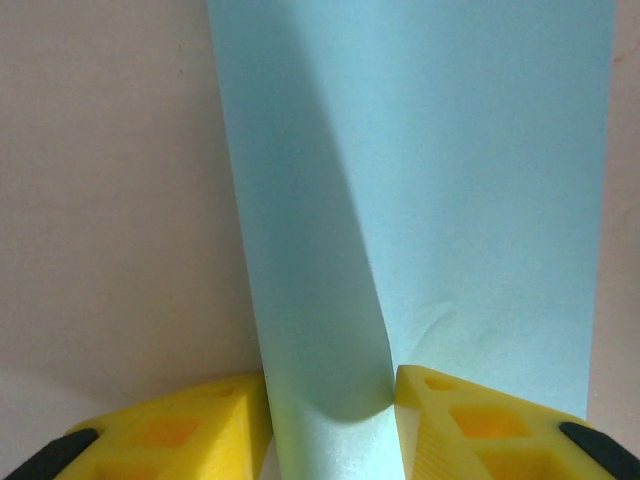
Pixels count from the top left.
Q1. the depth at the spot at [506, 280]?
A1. roughly 96 millimeters

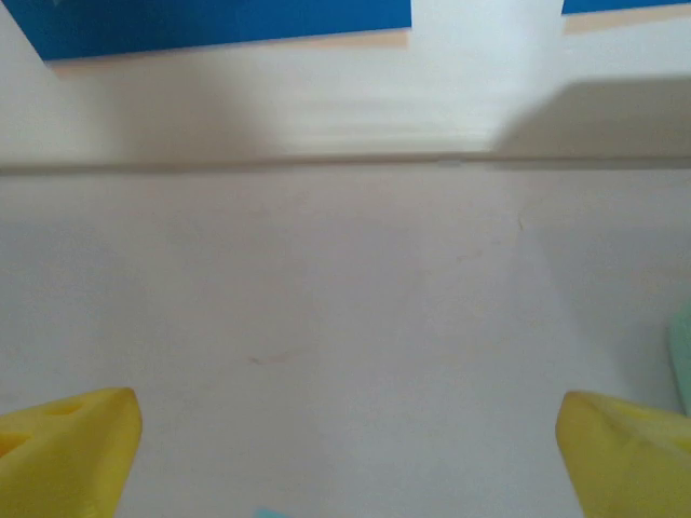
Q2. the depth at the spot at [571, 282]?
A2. roughly 327 millimeters

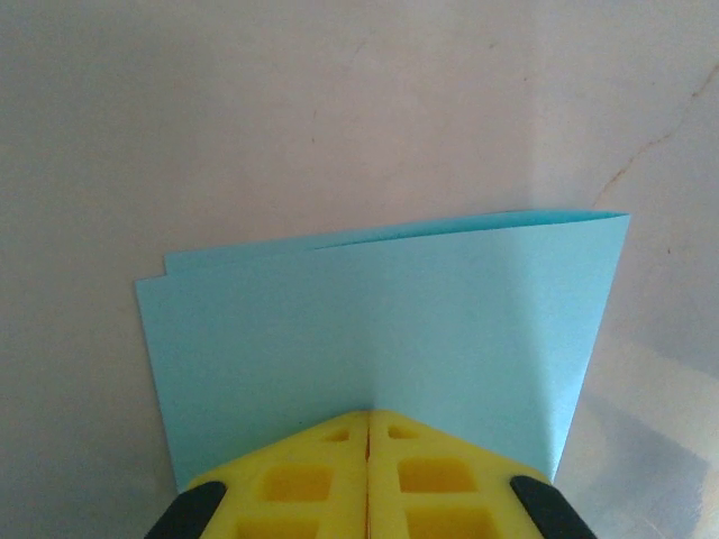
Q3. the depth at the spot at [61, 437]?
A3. roughly 64 millimeters

